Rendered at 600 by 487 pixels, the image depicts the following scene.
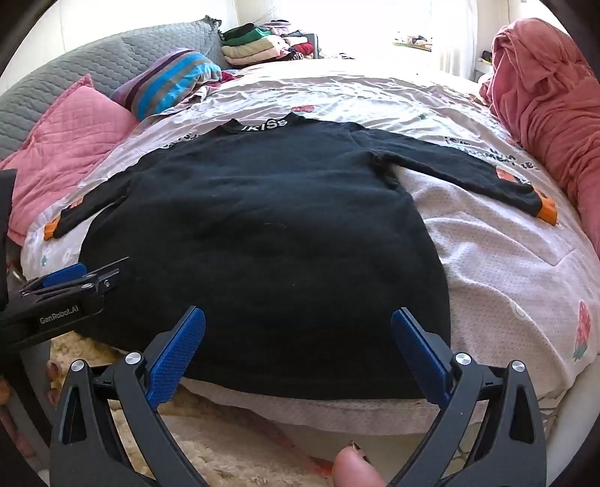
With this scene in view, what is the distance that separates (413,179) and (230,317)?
24.0 cm

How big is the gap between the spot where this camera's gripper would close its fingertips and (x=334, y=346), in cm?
4.2

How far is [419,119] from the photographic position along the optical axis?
40.4cm

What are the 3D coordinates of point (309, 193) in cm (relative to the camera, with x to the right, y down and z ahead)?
(1.1, -5.5, 23.6)

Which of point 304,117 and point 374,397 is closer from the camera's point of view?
point 374,397

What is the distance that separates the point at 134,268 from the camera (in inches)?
7.77

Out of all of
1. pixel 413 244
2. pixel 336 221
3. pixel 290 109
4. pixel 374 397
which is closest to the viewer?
pixel 374 397

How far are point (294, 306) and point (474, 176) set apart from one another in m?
0.306

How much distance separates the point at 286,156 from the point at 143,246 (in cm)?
23.1

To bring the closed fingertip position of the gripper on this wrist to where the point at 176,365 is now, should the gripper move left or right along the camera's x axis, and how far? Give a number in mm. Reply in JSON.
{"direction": "left", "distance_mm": 51}

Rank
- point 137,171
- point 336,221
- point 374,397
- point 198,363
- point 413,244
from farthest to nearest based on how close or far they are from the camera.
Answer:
1. point 137,171
2. point 336,221
3. point 413,244
4. point 198,363
5. point 374,397

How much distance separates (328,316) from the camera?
15.4 cm

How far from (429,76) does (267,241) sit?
148.7cm

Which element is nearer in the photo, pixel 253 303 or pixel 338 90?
pixel 253 303

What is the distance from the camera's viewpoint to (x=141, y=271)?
0.196 meters

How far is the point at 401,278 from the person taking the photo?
0.518 ft

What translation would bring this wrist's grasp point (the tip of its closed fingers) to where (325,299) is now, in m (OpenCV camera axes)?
(0.018, 0.002, 0.031)

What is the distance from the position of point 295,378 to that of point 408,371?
0.079 m

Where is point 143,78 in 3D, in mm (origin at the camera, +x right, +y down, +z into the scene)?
(-666, -718, 613)

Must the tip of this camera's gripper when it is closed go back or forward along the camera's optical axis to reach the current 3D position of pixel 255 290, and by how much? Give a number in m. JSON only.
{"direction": "forward", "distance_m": 0.044}

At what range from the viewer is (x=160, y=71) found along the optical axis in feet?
2.123

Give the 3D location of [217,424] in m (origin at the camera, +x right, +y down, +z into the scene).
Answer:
(-0.081, 0.181, 0.170)

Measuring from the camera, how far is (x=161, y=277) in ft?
0.624

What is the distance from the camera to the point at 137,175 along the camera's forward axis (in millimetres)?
306

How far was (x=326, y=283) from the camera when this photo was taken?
6.55 inches

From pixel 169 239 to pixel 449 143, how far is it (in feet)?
1.549

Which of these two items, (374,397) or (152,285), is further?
(152,285)
